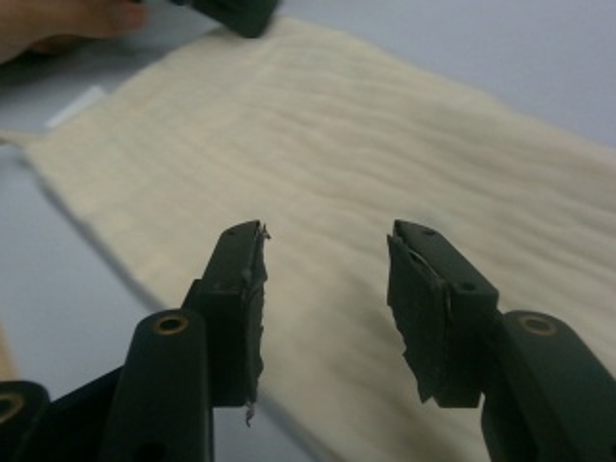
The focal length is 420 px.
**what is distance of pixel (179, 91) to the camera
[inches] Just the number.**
8.0

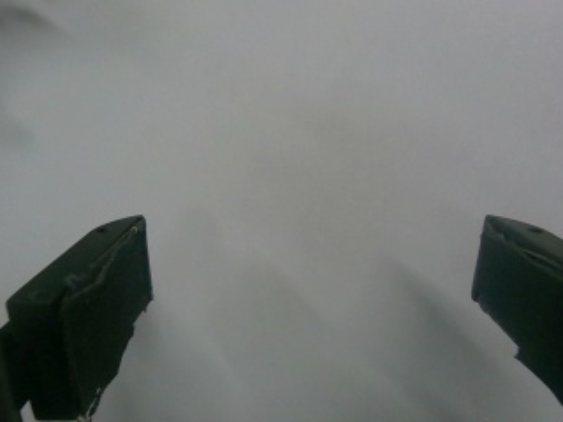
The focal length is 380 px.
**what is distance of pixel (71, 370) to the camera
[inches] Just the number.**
2.4

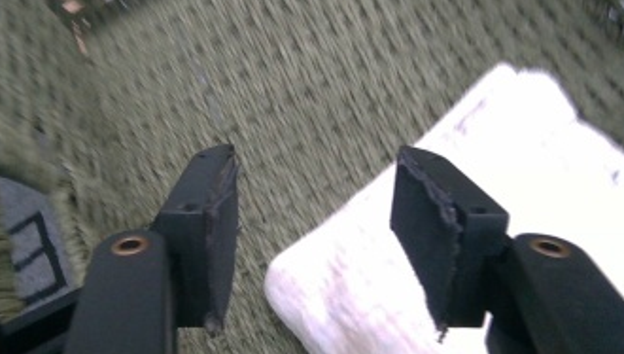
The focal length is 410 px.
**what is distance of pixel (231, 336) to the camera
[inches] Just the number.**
7.1

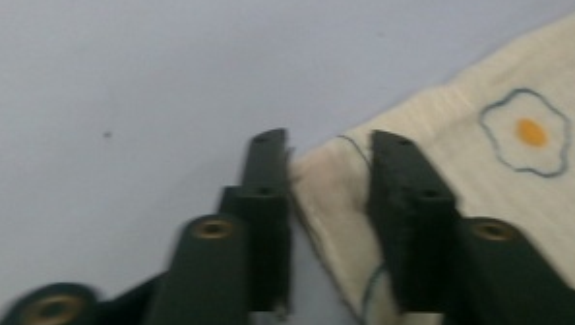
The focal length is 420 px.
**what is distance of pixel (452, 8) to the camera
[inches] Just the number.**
5.9

